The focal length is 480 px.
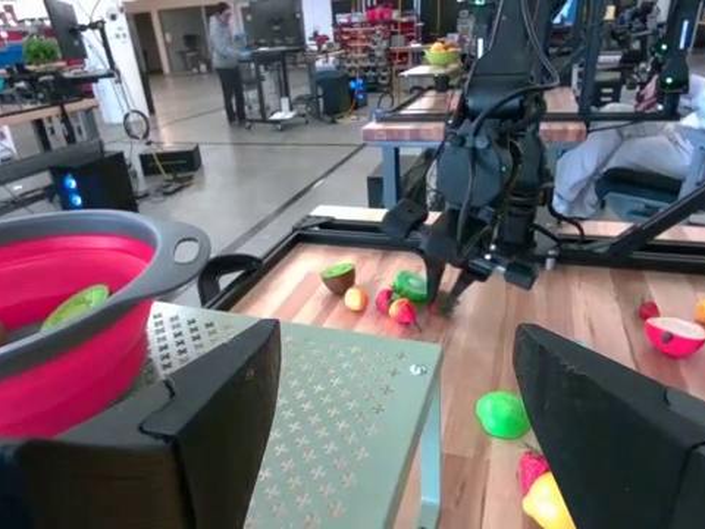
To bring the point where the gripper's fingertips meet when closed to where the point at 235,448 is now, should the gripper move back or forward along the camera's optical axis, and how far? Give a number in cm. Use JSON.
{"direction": "back", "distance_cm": 3.1}

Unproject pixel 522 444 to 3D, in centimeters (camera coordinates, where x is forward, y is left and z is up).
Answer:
(41.7, -15.0, -15.9)

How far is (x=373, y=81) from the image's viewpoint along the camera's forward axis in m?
5.702

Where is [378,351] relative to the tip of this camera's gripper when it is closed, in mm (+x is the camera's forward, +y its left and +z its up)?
(194, -6, -36)

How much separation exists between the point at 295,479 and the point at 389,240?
60.2 cm

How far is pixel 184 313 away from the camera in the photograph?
36.3cm

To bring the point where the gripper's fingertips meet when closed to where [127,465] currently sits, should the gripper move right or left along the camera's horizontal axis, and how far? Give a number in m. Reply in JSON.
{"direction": "left", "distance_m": 0.034}

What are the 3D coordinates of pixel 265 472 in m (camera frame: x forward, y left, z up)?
(0.224, 0.042, -0.099)

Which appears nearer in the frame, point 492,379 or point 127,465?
point 127,465

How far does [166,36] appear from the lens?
5.743m

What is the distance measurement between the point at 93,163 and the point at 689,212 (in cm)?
369.5

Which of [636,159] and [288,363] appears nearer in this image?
[288,363]

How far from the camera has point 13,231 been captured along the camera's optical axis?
0.337 m

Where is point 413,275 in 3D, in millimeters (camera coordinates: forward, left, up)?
(653, -83, -15)

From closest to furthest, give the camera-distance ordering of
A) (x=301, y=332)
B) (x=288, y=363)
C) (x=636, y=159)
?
1. (x=288, y=363)
2. (x=301, y=332)
3. (x=636, y=159)

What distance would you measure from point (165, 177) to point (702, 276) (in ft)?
15.028

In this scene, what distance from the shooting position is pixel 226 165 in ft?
15.705

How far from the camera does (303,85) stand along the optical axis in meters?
6.125

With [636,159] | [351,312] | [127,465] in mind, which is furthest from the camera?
[636,159]

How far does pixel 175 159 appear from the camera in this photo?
452.8 cm

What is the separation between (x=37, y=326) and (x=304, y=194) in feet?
11.592

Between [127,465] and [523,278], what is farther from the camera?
[523,278]

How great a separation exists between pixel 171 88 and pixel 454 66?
4924mm

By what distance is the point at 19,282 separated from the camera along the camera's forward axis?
1.107ft

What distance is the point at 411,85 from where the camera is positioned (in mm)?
2479

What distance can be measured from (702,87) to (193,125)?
5.366m

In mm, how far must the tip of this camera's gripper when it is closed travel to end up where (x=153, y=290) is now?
161
